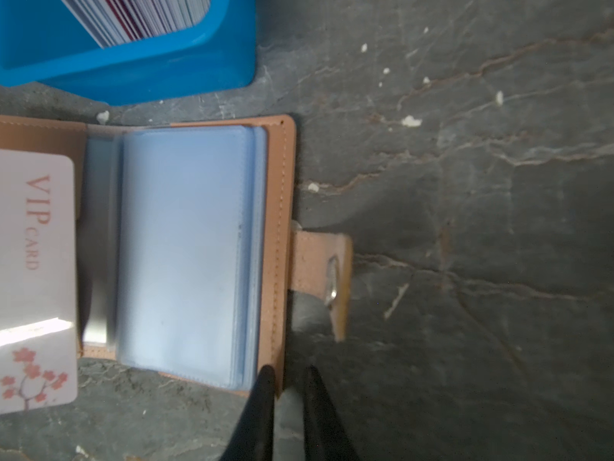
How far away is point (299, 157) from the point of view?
4.07 inches

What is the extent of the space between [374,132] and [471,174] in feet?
0.115

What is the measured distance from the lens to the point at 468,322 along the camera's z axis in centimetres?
9.0

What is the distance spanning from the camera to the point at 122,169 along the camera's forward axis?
0.369ft

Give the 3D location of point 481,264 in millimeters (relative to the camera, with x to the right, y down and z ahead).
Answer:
(58, 11, 90)

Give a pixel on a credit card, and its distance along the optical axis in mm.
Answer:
[5, 239], 84 mm

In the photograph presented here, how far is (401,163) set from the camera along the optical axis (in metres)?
0.095

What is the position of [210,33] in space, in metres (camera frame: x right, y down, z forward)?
(-0.027, -0.050, 0.069)

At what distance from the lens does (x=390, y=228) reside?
9.6cm

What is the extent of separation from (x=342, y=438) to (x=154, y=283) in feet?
0.292

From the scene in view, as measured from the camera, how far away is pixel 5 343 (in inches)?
3.38

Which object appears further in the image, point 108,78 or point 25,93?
point 25,93

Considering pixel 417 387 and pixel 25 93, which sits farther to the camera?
pixel 25 93

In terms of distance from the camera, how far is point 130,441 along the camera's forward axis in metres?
0.121

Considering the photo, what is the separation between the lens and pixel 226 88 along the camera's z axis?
110 millimetres

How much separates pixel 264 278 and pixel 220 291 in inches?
0.71

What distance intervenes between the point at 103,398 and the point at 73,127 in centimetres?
12.7
